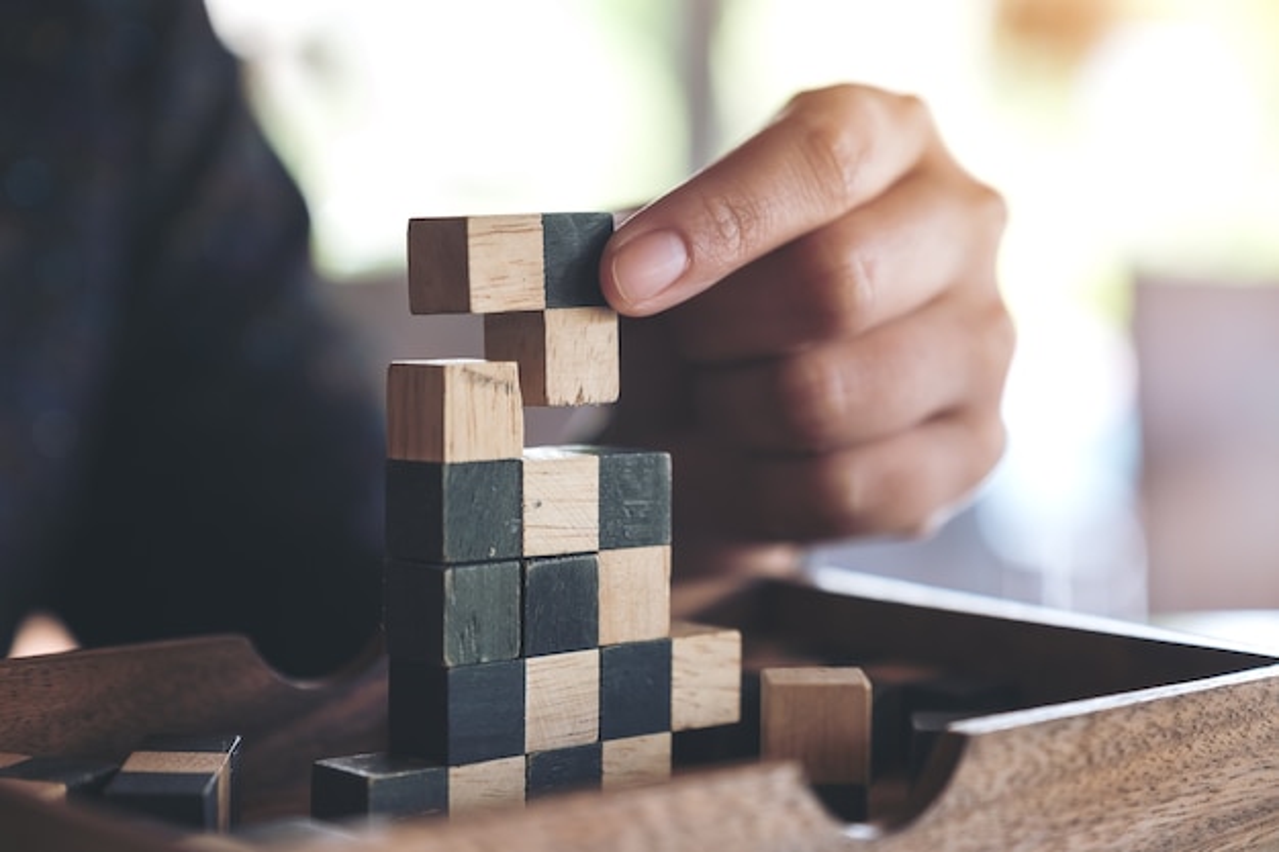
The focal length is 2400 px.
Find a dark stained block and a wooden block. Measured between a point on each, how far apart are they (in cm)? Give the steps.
Dark stained block: at (180, 781), depth ~ 44.2 cm
Wooden block: at (452, 411), depth ~ 46.5 cm
Offset in the image plane ~ 8.4 cm
Depth offset = 46.5 - 44.2 = 2.3 cm
Straight-line distance = sqrt(offset in the image plane**2 + depth offset**2) = sqrt(8.4**2 + 2.3**2) = 8.7 cm
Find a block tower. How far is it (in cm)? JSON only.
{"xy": [522, 548], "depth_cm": 47.8}
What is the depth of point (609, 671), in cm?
49.2
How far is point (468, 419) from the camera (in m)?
0.469
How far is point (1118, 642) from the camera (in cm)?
56.4
